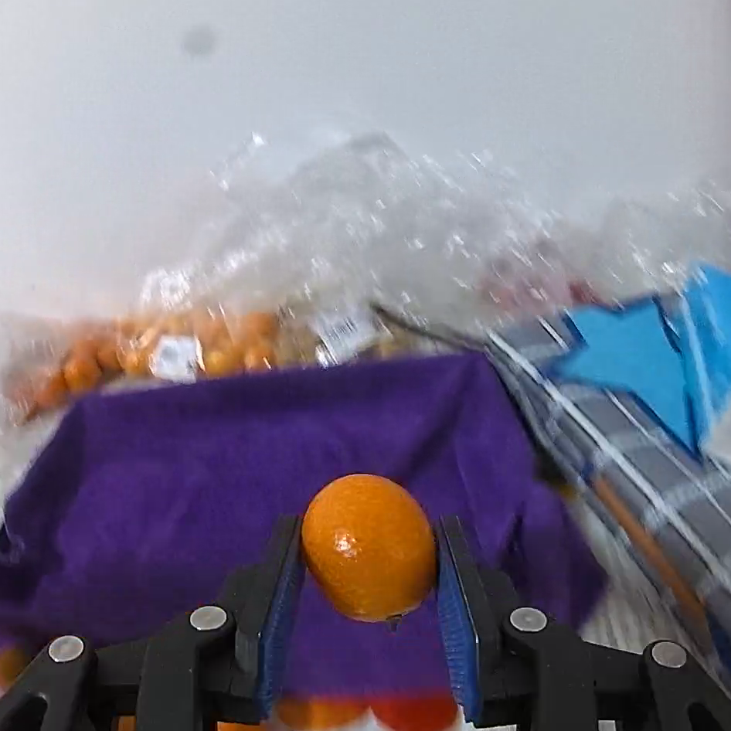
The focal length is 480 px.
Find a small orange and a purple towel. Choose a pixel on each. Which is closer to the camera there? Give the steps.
Small orange: at (368, 546), depth ≈ 10.1 cm
Purple towel: at (154, 491), depth ≈ 29.9 cm
Comparison: 10.1 < 29.9
Closer: small orange
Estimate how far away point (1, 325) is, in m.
0.331
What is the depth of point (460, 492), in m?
0.260
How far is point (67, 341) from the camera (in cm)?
41.0
